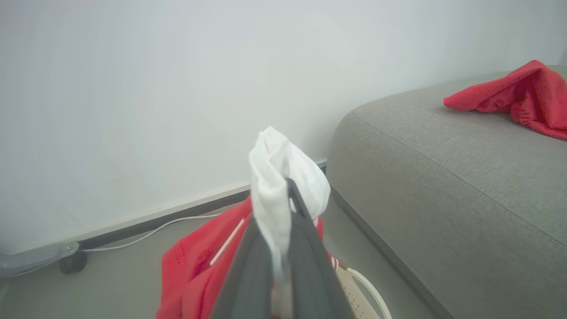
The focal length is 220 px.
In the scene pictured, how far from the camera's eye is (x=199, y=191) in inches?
27.64

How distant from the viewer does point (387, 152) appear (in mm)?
451

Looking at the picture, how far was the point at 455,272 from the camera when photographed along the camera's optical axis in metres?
0.353

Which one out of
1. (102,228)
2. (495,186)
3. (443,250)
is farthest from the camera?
(102,228)

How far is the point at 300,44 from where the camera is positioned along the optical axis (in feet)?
1.802

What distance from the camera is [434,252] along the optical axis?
1.255 ft

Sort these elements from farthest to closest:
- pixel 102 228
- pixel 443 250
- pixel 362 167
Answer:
pixel 102 228, pixel 362 167, pixel 443 250

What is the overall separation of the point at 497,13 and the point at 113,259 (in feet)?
5.097

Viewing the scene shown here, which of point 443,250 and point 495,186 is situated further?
point 443,250

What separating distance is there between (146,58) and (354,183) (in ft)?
1.829

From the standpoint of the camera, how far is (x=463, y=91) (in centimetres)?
41.2

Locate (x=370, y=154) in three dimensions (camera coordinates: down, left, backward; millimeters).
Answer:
(-34, -195, -487)

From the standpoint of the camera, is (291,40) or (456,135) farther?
(291,40)

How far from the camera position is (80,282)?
56.8 cm

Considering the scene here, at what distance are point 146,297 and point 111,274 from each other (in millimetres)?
148

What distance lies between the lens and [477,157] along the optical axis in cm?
34.8

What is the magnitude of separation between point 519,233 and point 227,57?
616mm

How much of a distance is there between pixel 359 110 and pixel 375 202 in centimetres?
24.2

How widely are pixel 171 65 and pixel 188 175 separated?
31.1 centimetres

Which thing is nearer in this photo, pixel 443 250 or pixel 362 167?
pixel 443 250

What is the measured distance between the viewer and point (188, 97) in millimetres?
520

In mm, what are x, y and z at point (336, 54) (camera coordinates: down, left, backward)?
(-326, -148, -602)

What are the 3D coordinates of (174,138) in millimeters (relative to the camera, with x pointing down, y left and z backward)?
(-82, 292, -567)
